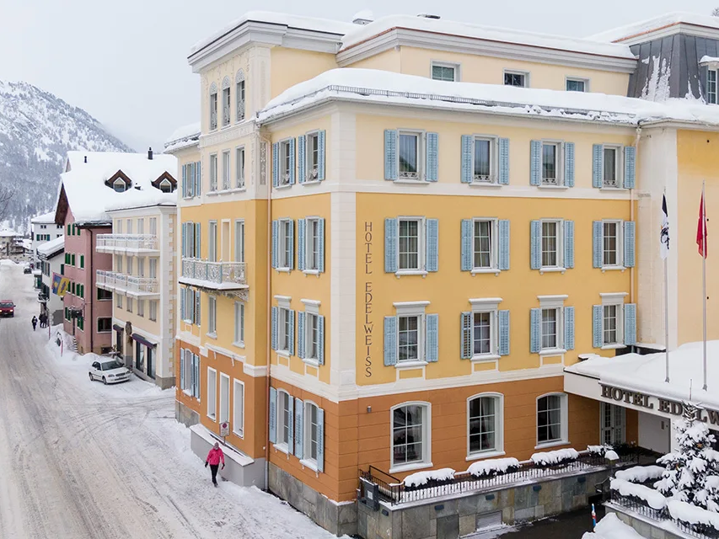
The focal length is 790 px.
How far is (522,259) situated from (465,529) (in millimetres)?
9618

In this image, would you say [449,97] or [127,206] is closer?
[449,97]

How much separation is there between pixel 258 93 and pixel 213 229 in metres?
7.06

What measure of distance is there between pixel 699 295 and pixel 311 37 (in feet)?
60.0

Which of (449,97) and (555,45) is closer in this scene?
(449,97)

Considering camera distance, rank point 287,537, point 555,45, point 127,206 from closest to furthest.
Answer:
point 287,537 → point 555,45 → point 127,206

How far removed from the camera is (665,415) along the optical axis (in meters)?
25.0

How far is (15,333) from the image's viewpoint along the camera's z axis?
7723 cm

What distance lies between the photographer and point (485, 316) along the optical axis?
28.1 metres

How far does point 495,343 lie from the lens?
28081 millimetres

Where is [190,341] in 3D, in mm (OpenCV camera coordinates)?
(-8227, 3517, 38340)

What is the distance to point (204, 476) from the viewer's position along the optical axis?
31887 mm

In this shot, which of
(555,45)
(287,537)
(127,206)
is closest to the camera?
(287,537)

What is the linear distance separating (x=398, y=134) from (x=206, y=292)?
12534mm

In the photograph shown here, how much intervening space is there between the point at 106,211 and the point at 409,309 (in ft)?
141

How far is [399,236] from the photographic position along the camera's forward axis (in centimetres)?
2634

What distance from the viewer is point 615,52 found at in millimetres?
33412

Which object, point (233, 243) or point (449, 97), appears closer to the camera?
point (449, 97)

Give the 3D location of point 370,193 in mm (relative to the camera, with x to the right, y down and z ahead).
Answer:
(359, -2494, 25688)

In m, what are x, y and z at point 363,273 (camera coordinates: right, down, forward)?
(0.14, 0.12, 25.63)

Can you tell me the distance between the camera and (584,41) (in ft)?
107

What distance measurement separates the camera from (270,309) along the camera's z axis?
3023 cm

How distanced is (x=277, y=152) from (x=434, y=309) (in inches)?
338
